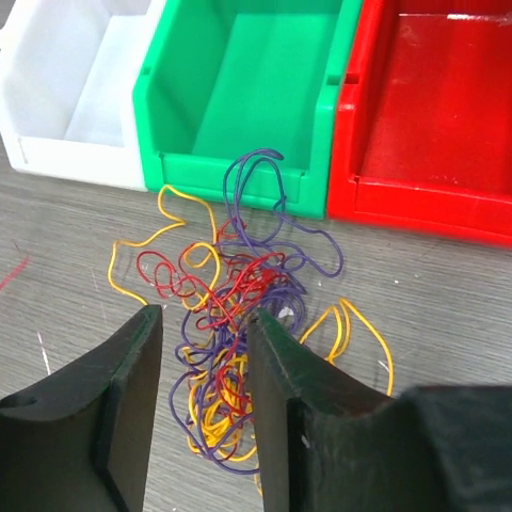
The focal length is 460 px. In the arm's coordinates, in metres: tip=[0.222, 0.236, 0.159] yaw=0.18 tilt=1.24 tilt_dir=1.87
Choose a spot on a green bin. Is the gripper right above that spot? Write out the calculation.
Green bin: at (191, 176)
Spot straight below the gripper: (282, 369)
Offset right in the picture ~ -0.044 m
Offset up in the picture ~ 0.118 m
Picture right, in the arm's axes = (cos(yaw), sin(yaw)) = (cos(0.18), sin(0.18)) = (0.984, 0.179)
Picture up, in the arm's axes = (-sin(yaw), cos(yaw)) = (-0.179, 0.984)
Move = offset right * picture right + offset up * picture up = -0.044 * (0.984, 0.179) + 0.118 * (-0.179, 0.984) = (-0.064, 0.108) m
Target = tip + move = (0.222, 0.236) + (-0.064, 0.108) = (0.158, 0.344) m
Distance to move = sqrt((-0.064)**2 + 0.108**2) = 0.126 m
Lined up (within 0.02 m)? 0.126 >= 0.02, so no
